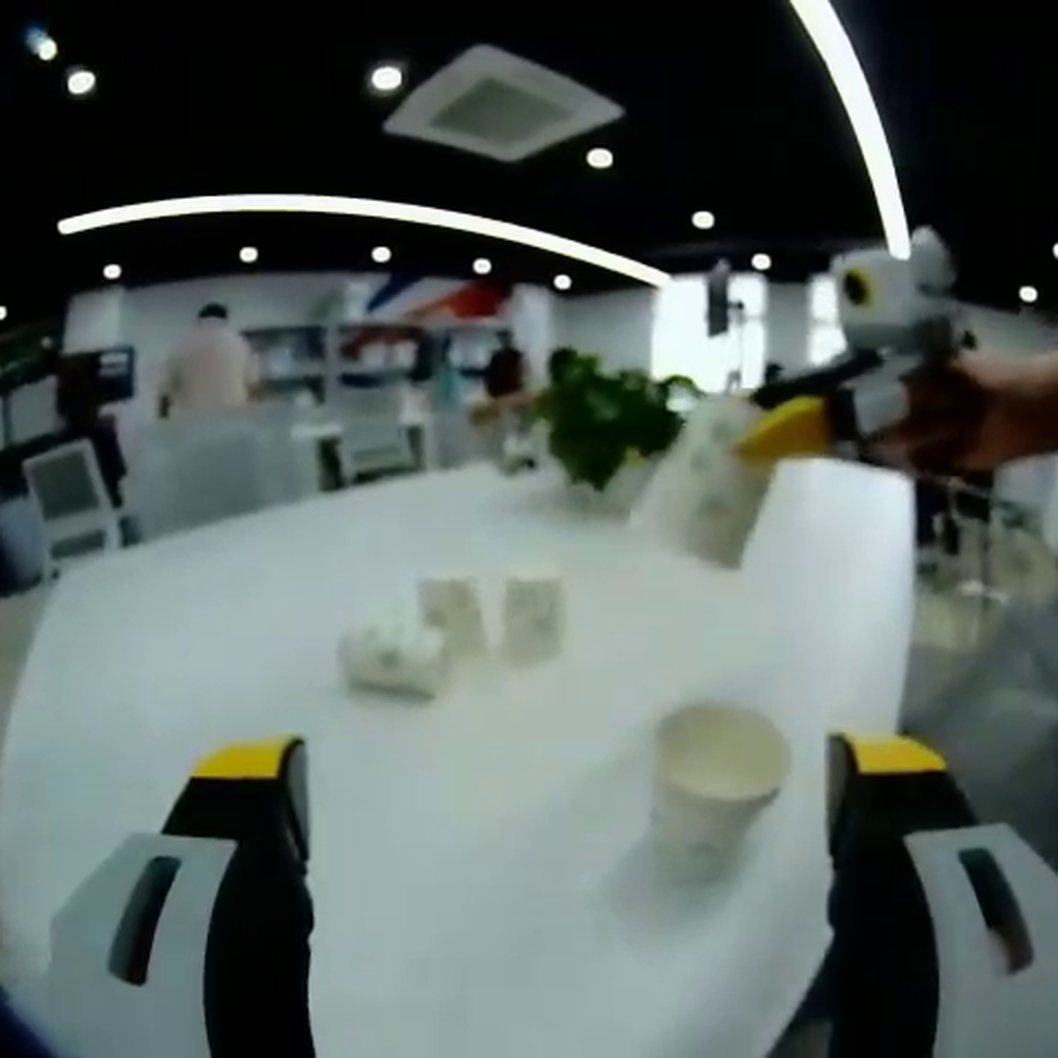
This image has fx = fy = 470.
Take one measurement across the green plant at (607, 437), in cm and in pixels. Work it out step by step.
Real size ≈ 22.9 cm
Opposite edges: (595, 488), (623, 372)
Size in pixels = √((623 - 595)² + (488 - 372)²) = 119 px
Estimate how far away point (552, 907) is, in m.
0.203
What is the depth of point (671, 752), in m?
0.205
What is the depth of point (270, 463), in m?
0.976
